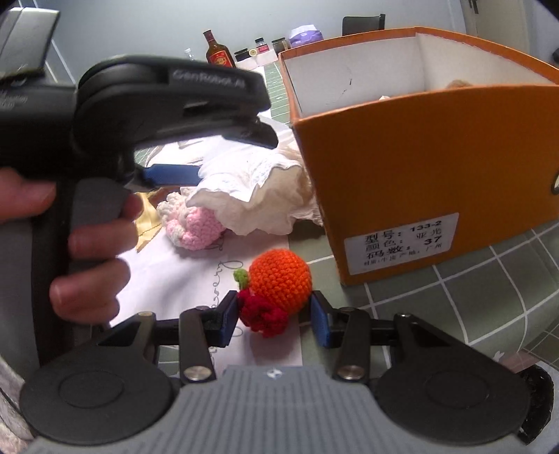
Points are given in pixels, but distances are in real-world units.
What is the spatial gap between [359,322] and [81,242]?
11.2cm

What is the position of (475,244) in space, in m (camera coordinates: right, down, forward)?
(0.132, 0.006, 0.136)

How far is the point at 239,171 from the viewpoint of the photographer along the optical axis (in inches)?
7.44

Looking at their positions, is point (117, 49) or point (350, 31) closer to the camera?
point (350, 31)

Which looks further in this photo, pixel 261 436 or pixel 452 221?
pixel 452 221

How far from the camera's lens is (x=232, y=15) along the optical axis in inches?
32.63

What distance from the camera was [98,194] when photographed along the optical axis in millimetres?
97

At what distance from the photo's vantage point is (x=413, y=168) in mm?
99

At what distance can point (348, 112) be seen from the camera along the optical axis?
0.276ft

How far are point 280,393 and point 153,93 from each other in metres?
0.10

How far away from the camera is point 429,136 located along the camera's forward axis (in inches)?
3.45

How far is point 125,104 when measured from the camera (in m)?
0.07

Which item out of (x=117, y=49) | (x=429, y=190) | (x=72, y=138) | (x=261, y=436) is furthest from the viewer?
(x=117, y=49)

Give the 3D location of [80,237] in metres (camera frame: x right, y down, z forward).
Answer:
(-0.080, 0.001, 0.085)

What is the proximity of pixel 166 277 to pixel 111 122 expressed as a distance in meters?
0.18

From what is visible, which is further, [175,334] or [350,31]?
[350,31]

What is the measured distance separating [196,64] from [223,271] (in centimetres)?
16.3

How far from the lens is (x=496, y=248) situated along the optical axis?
0.14m

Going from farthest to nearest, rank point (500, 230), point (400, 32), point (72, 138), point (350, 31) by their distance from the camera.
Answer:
1. point (350, 31)
2. point (400, 32)
3. point (500, 230)
4. point (72, 138)

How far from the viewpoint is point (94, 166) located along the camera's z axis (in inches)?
3.65

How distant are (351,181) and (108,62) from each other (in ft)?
0.35

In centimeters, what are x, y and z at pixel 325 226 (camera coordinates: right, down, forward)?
(2.4, -0.4, 12.5)

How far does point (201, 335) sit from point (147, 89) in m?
0.09
